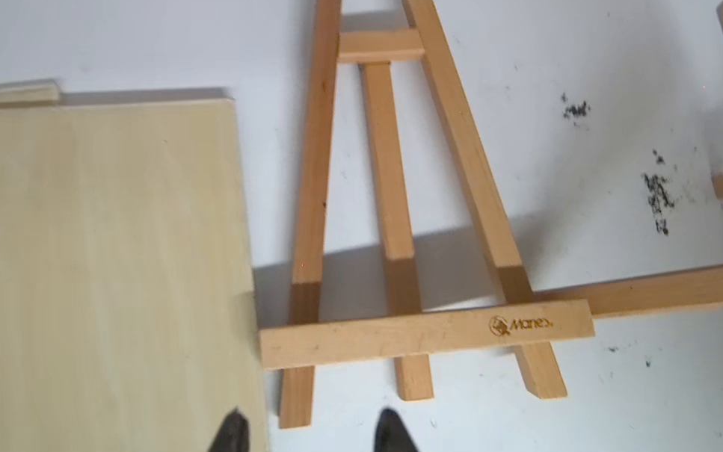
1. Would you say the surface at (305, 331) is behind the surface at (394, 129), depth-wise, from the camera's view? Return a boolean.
False
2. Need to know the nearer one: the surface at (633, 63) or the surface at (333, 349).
The surface at (333, 349)
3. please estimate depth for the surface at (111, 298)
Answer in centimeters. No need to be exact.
Approx. 28 centimeters
